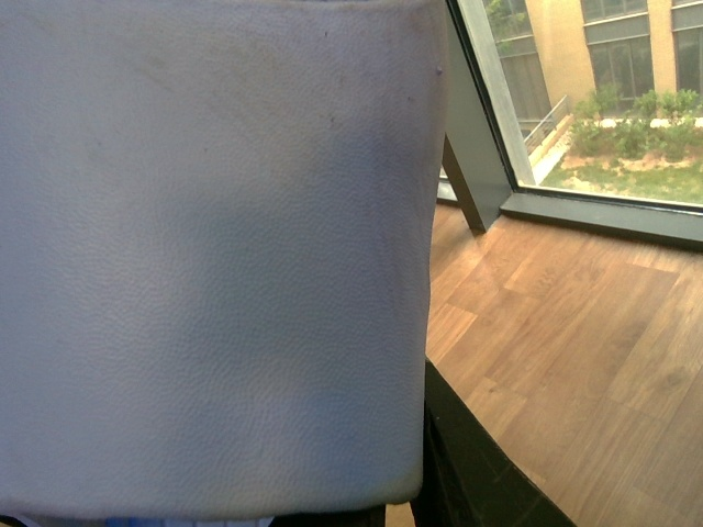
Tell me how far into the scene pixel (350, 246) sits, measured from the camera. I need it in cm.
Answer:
Pixel (350, 246) sits about 6.5 cm away.
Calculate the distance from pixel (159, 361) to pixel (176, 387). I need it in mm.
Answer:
Somewhere around 4 mm.
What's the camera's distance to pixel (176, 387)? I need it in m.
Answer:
The depth is 0.062 m.
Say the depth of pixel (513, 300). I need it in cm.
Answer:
The depth is 102.3 cm.
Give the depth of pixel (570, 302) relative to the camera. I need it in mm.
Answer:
Estimated at 942 mm.
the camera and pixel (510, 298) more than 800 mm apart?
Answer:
yes
